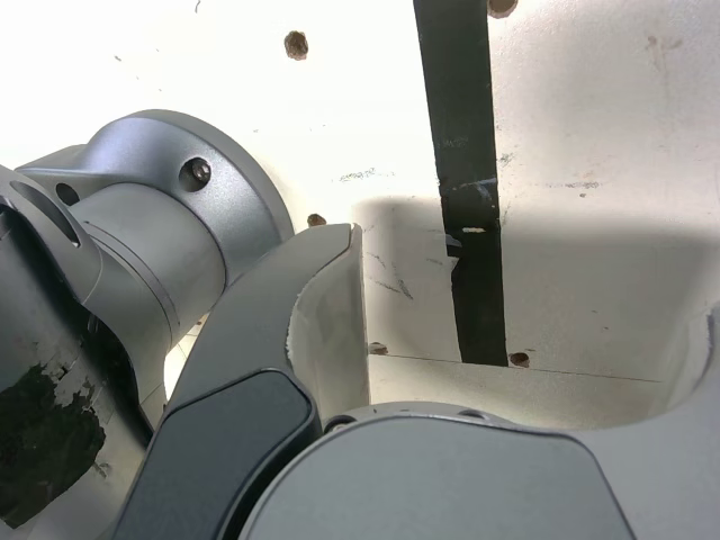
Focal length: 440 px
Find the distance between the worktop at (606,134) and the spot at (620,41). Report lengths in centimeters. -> 2.5 centimeters
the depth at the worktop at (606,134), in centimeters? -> 13.0 centimeters
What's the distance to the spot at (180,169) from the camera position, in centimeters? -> 17.0 centimeters
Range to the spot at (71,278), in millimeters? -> 122 millimeters
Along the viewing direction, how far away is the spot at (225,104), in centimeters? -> 16.7 centimeters
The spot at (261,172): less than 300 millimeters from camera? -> Yes
